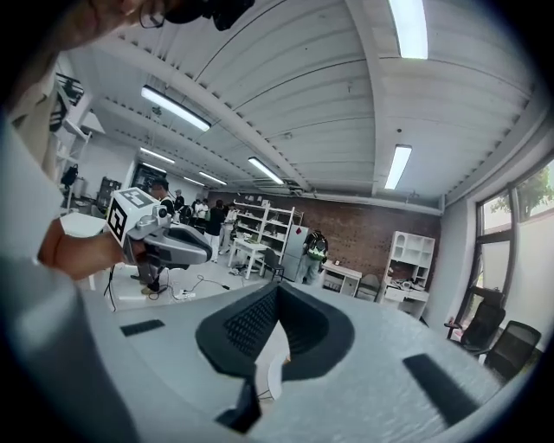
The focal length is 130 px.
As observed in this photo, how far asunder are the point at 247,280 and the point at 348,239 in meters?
2.869

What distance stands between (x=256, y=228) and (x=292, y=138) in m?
3.296

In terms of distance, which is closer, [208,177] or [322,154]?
[322,154]

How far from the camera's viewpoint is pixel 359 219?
3.288 m

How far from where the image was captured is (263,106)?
5.105 feet

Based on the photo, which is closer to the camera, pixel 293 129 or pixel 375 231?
pixel 293 129

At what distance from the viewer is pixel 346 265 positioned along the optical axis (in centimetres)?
322.4

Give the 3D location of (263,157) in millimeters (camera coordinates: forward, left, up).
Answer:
(3213, 352, 1573)

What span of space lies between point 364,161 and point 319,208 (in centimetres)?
213.8

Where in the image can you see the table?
[270, 368]

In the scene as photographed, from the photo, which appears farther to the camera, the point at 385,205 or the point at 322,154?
the point at 385,205

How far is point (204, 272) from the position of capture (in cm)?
255.2

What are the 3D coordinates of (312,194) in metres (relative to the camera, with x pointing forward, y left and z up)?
(3.846, -1.054, 0.730)

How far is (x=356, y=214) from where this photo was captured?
132.64 inches

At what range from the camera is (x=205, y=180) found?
587.7 cm

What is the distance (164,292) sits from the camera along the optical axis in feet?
4.654

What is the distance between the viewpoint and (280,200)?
508.3cm

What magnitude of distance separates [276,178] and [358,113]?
2342mm
